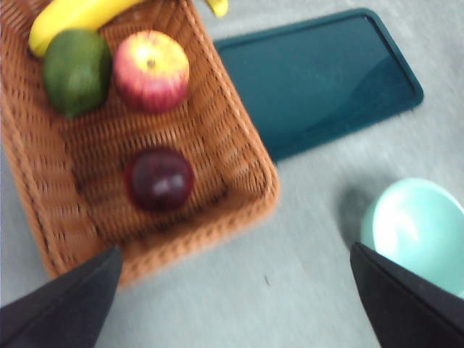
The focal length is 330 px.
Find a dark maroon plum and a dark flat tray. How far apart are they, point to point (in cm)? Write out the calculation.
Dark maroon plum: pixel (158, 179), depth ≈ 26.8 cm
Dark flat tray: pixel (315, 76), depth ≈ 42.0 cm
Offset across the image ≈ 20.9 cm
Depth offset = 42.0 - 26.8 = 15.2 cm
Total distance = √(offset across the image² + depth offset²) = √(20.9² + 15.2²) = 25.8 cm
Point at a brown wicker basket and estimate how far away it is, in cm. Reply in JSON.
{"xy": [239, 145], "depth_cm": 31.4}
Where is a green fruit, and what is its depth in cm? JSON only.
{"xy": [76, 71], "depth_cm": 28.6}
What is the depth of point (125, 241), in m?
0.302
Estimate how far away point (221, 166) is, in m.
0.338
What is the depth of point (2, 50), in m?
0.288
